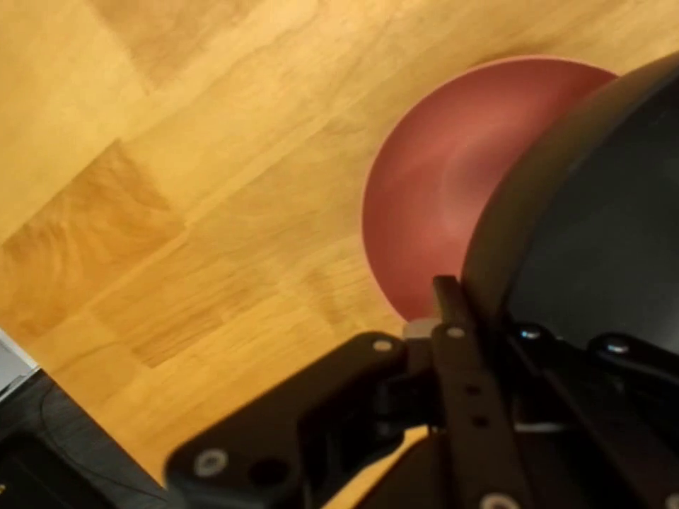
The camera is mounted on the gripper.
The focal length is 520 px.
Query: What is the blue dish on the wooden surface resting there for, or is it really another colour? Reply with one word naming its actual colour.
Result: Red
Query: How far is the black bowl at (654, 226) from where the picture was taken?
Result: 192mm
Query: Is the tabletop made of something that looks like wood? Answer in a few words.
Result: Yes, it looks like wood.
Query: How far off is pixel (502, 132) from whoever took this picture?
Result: 304mm
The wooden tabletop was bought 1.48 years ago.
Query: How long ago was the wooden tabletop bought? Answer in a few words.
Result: 1.48 years ago
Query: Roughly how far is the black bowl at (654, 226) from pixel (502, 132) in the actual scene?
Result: 131mm
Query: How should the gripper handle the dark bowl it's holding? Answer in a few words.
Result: Grip the rim firmly, keep it level.
